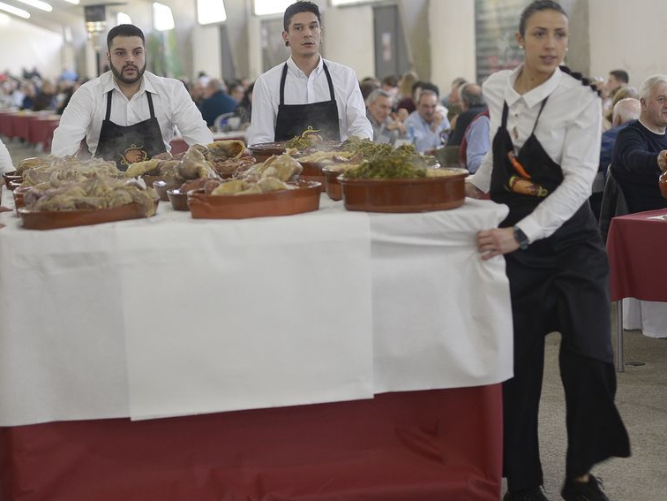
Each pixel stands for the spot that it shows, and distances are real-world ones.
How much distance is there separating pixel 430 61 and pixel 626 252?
37.8 feet

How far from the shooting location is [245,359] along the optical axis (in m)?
2.67

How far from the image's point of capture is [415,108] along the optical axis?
966 centimetres

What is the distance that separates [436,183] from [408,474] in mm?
809

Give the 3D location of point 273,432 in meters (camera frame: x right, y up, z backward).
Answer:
(-0.16, -0.49, -2.88)

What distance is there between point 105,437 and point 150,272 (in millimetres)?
488

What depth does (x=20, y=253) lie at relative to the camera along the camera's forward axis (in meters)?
2.54

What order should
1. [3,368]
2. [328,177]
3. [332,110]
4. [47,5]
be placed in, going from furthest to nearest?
[47,5], [332,110], [328,177], [3,368]

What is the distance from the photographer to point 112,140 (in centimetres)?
436

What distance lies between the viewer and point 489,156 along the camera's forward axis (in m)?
3.16

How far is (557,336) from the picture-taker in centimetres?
565

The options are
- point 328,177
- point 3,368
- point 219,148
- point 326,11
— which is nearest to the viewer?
point 3,368

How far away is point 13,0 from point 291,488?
33709 mm

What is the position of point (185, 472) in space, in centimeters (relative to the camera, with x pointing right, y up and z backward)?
(-40, -59, -284)

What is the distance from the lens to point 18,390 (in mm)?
2591

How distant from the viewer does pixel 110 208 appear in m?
2.67

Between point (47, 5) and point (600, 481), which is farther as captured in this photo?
point (47, 5)

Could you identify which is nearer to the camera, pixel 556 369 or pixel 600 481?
pixel 600 481

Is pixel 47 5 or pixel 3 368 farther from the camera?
pixel 47 5

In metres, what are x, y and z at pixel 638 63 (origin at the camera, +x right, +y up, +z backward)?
(3.38, 2.08, -11.93)

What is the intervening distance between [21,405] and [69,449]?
207 mm

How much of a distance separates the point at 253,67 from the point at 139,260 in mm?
19893

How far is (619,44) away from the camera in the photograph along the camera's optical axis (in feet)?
40.0
